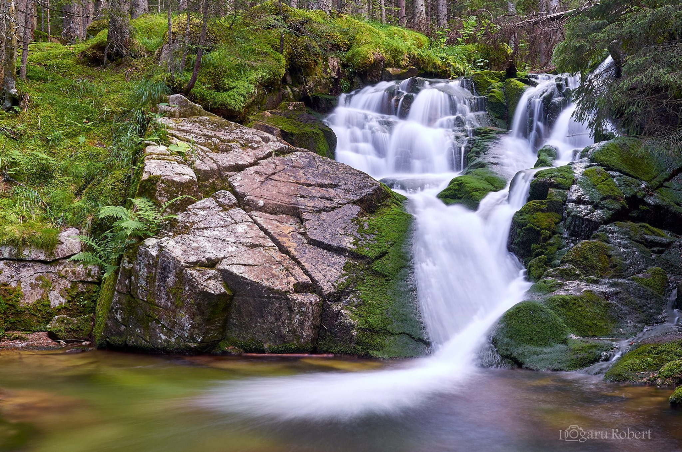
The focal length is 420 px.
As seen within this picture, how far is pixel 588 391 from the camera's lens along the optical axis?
389 centimetres

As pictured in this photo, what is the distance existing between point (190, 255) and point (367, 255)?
7.82ft

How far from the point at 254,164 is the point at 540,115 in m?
8.74

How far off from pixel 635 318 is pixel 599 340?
29.8 inches

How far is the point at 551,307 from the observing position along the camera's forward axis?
523cm

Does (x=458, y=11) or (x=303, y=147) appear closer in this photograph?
(x=303, y=147)

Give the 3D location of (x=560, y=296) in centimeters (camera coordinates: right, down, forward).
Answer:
(276, 88, 532)

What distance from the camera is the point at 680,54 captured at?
5977 mm

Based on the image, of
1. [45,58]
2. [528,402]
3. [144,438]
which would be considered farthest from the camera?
[45,58]

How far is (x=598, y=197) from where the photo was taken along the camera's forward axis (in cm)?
670

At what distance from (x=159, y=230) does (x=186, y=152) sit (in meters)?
1.58

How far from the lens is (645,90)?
6.77 metres

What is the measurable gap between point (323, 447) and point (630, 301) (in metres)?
4.54

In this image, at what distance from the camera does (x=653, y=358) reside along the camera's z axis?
4145mm

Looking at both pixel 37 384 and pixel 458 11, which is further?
pixel 458 11

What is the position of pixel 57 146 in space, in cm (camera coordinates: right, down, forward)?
(-475, -133, 710)

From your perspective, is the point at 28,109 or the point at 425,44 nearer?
the point at 28,109

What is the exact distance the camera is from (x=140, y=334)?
200 inches

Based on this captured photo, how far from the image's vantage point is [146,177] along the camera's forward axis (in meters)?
5.71

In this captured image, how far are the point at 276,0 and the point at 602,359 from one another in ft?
39.5

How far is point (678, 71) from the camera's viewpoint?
5.79 m

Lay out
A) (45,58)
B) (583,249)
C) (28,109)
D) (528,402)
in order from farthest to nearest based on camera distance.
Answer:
(45,58) > (28,109) > (583,249) > (528,402)

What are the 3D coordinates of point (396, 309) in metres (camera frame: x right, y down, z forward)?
(0.73, 1.10, 5.61)
